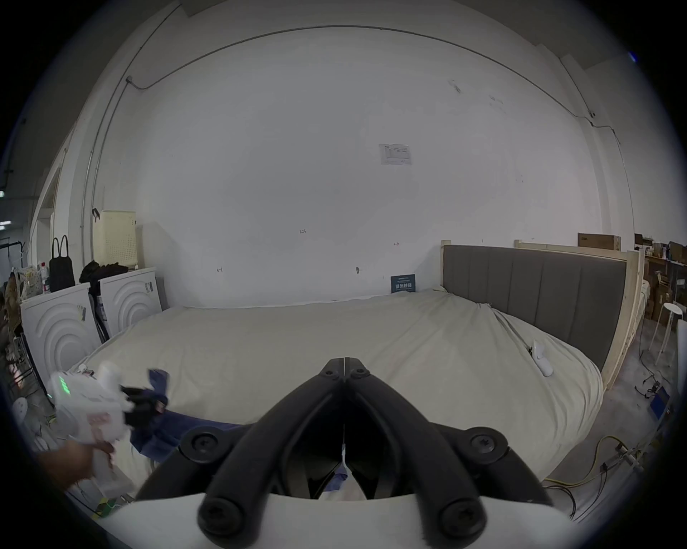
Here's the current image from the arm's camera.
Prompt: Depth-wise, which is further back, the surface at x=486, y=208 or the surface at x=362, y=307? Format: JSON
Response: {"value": "surface at x=486, y=208"}

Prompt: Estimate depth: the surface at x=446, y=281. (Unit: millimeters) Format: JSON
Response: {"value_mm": 1224}

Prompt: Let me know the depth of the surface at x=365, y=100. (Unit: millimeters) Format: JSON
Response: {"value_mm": 1136}

